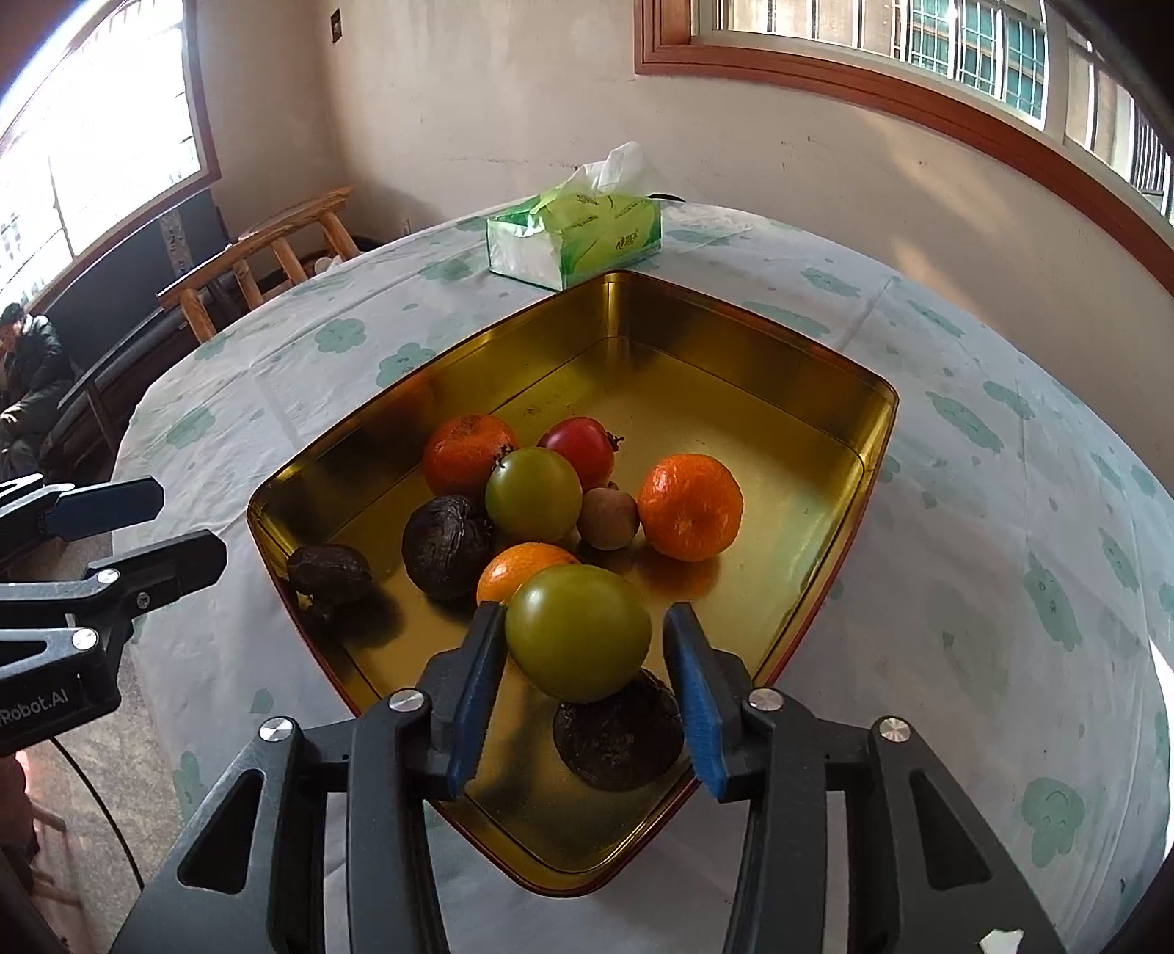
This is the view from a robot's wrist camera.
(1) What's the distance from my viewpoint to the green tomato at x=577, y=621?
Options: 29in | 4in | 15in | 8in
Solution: 4in
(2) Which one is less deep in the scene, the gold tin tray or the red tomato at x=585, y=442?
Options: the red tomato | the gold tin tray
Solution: the red tomato
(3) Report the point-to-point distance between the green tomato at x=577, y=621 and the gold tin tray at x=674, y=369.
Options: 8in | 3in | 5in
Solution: 8in
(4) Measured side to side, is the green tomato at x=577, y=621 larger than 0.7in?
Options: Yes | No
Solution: Yes
